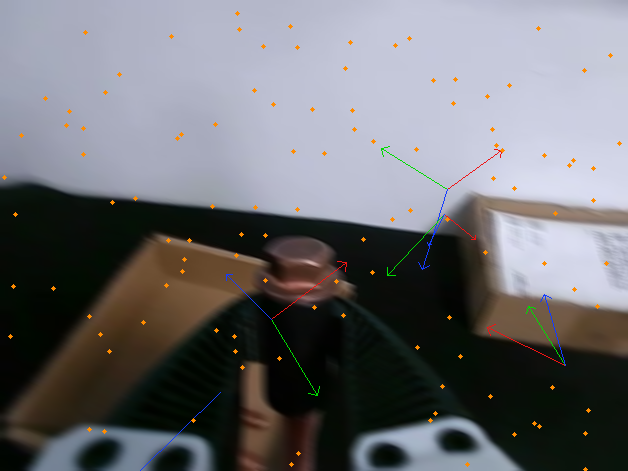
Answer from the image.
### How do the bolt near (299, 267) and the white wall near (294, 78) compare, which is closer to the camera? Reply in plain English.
I'd say the bolt.

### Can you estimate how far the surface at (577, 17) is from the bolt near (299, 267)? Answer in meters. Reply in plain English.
It's about 0.281 meters.

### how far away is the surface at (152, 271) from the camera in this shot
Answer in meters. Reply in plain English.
0.336 meters.

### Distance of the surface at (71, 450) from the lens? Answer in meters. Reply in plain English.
Around 0.072 meters.

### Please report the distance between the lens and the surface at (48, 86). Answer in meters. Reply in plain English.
0.345 meters.

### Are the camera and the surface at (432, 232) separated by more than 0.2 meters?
Yes.

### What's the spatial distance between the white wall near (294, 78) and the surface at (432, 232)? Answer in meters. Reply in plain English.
Somewhere around 0.188 meters.

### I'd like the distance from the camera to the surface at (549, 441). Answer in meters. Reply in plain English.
About 0.281 meters.

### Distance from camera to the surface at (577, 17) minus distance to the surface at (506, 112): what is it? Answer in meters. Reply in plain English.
My estimate is -0.044 meters.

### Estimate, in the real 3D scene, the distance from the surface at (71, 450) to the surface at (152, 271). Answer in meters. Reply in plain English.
Roughly 0.276 meters.

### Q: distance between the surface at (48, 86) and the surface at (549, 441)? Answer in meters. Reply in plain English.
Around 0.433 meters, point to point.

